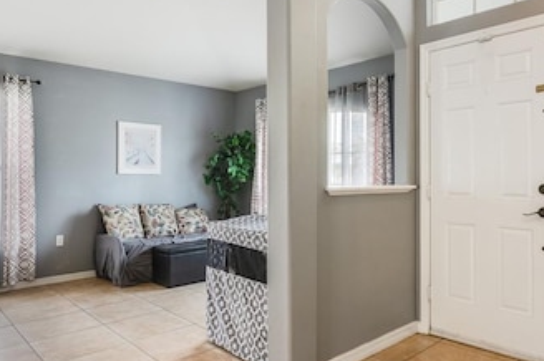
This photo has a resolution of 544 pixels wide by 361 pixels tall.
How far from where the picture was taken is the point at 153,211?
5885 millimetres

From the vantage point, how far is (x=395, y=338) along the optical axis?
2.91m

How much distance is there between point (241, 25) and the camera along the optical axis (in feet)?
13.6

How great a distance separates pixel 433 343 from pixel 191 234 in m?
3.67

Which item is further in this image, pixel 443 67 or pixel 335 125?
pixel 335 125

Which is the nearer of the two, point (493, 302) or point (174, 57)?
point (493, 302)

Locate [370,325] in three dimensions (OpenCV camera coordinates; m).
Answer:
(0.66, 0.96, 2.75)

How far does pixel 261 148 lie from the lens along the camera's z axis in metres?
6.35

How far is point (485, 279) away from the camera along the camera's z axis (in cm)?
272

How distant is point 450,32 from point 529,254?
1591mm

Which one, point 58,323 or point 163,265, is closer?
point 58,323

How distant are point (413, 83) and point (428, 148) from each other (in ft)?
1.65

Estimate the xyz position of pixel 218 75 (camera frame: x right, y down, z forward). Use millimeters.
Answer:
(-723, -1484, 5989)

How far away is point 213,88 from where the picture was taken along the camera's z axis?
22.1ft

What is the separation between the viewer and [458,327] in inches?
113

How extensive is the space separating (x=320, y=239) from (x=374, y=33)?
2664 millimetres

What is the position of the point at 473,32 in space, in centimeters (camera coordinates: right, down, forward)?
(137, -100, 272)

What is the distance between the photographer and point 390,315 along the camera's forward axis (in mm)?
2881

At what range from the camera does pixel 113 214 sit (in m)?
5.51

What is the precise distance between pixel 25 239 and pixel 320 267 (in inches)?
154

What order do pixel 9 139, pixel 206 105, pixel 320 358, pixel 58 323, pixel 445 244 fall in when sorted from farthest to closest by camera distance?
pixel 206 105
pixel 9 139
pixel 58 323
pixel 445 244
pixel 320 358

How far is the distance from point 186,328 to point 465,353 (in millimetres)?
2097

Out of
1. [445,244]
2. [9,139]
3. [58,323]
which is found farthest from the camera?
[9,139]
